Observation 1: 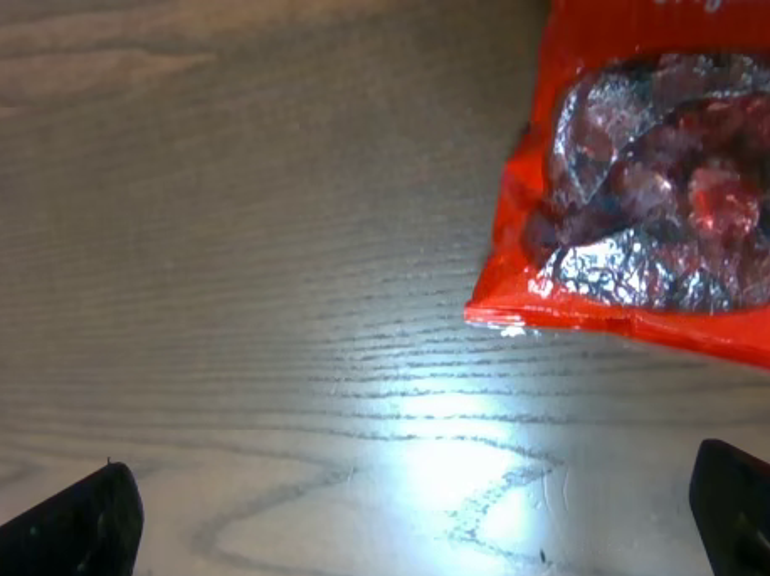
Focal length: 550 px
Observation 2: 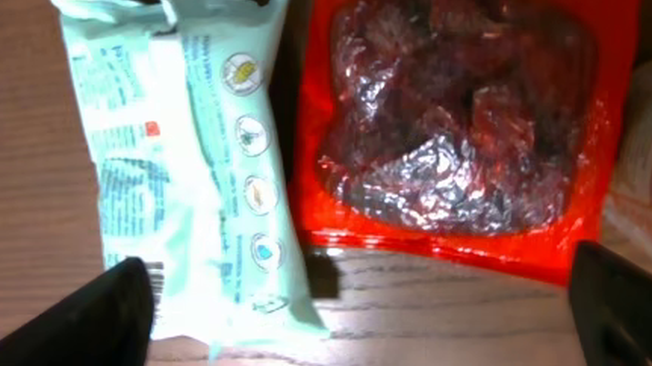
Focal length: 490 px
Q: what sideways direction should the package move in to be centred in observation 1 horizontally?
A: left
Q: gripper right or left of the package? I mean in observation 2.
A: right
